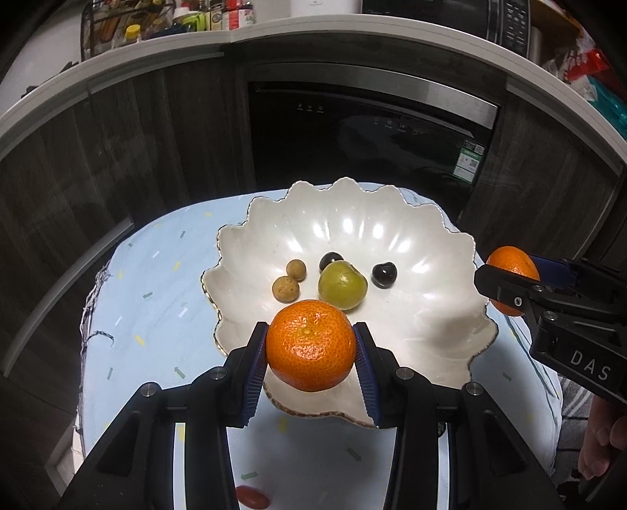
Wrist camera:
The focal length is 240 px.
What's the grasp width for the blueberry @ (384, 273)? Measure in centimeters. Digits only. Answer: 2.9
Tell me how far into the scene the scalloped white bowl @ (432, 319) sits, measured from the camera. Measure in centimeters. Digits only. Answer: 23.1
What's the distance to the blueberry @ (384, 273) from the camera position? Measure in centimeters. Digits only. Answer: 25.3
